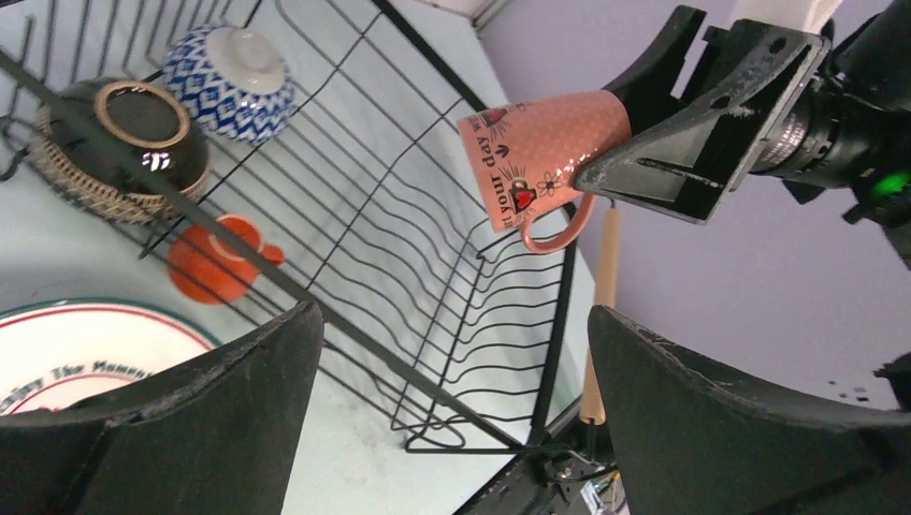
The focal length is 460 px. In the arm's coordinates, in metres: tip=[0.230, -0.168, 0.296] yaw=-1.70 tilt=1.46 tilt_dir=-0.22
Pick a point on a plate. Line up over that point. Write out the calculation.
Plate: at (84, 346)
Where the gripper would land: (196, 436)
Error right in the picture ≈ -0.085 m
Error up in the picture ≈ 0.043 m
Picture right, in the arm's axes = (cos(yaw), sin(yaw)) = (cos(-1.70), sin(-1.70)) = (-0.129, -0.992)
Picture up, in the arm's axes = (-sin(yaw), cos(yaw)) = (0.992, -0.129)
Move = error right · picture right + error up · picture up = -0.085 · (-0.129, -0.992) + 0.043 · (0.992, -0.129) = (0.054, 0.079) m
Goal = tip + move = (0.230, -0.168) + (0.054, 0.079) = (0.284, -0.089) m
Distance to move = √(0.054² + 0.079²) = 0.096 m
Lined up before the move (within 0.02 m)? 0.096 ≥ 0.02, so no
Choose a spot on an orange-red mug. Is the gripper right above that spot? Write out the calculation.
Orange-red mug: at (206, 263)
Where the gripper would land: (196, 436)
Error right in the picture ≈ -0.038 m (measured in the arm's xy plane; from this camera angle, the point appears right of the landing spot)
Error up in the picture ≈ 0.103 m
Picture right, in the arm's axes = (cos(yaw), sin(yaw)) = (cos(-1.70), sin(-1.70)) = (-0.129, -0.992)
Picture up, in the arm's axes = (-sin(yaw), cos(yaw)) = (0.992, -0.129)
Move = error right · picture right + error up · picture up = -0.038 · (-0.129, -0.992) + 0.103 · (0.992, -0.129) = (0.107, 0.024) m
Goal = tip + move = (0.230, -0.168) + (0.107, 0.024) = (0.337, -0.144) m
Distance to move = √(0.107² + 0.024²) = 0.110 m
Lined up (within 0.02 m)? 0.110 ≥ 0.02, so no
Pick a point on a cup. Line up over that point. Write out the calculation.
Cup: at (530, 140)
Where the gripper would land: (196, 436)
Error right in the picture ≈ 0.053 m
Error up in the picture ≈ 0.113 m
Picture right, in the arm's axes = (cos(yaw), sin(yaw)) = (cos(-1.70), sin(-1.70)) = (-0.129, -0.992)
Picture up, in the arm's axes = (-sin(yaw), cos(yaw)) = (0.992, -0.129)
Move = error right · picture right + error up · picture up = 0.053 · (-0.129, -0.992) + 0.113 · (0.992, -0.129) = (0.105, -0.067) m
Goal = tip + move = (0.230, -0.168) + (0.105, -0.067) = (0.335, -0.235) m
Distance to move = √(0.105² + (-0.067)²) = 0.125 m
Lined up before the move (within 0.02 m)? 0.125 ≥ 0.02, so no
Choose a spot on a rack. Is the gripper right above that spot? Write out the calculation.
Rack: at (444, 305)
Where the gripper would land: (196, 436)
Error right in the picture ≈ 0.223 m
Error up in the picture ≈ 0.171 m
Picture right, in the arm's axes = (cos(yaw), sin(yaw)) = (cos(-1.70), sin(-1.70)) = (-0.129, -0.992)
Picture up, in the arm's axes = (-sin(yaw), cos(yaw)) = (0.992, -0.129)
Move = error right · picture right + error up · picture up = 0.223 · (-0.129, -0.992) + 0.171 · (0.992, -0.129) = (0.141, -0.243) m
Goal = tip + move = (0.230, -0.168) + (0.141, -0.243) = (0.371, -0.411) m
Distance to move = √(0.141² + (-0.243)²) = 0.281 m
Lined up (within 0.02 m)? 0.281 ≥ 0.02, so no
